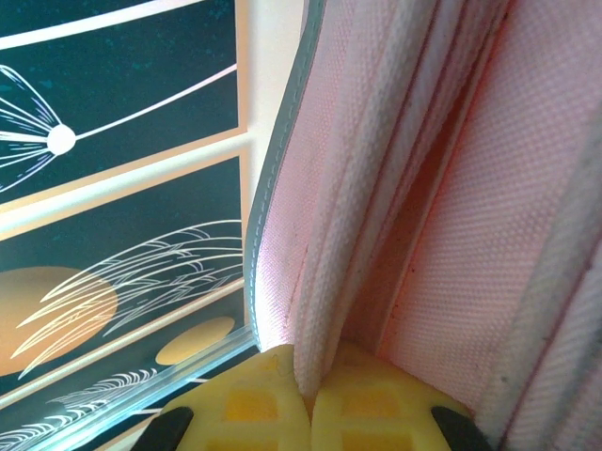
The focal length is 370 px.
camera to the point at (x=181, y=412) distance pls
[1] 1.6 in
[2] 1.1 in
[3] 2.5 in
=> [3] 2.5 in
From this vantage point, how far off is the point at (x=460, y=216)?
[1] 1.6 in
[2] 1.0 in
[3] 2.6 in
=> [3] 2.6 in
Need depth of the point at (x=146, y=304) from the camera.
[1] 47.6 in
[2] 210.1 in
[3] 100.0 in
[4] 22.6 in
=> [4] 22.6 in
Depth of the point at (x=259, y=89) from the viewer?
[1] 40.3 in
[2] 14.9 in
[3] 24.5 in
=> [2] 14.9 in
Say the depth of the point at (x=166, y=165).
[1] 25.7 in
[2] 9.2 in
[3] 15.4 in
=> [3] 15.4 in
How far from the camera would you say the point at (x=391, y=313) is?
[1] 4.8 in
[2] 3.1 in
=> [2] 3.1 in
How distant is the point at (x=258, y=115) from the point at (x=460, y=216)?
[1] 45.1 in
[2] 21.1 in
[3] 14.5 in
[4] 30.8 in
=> [3] 14.5 in
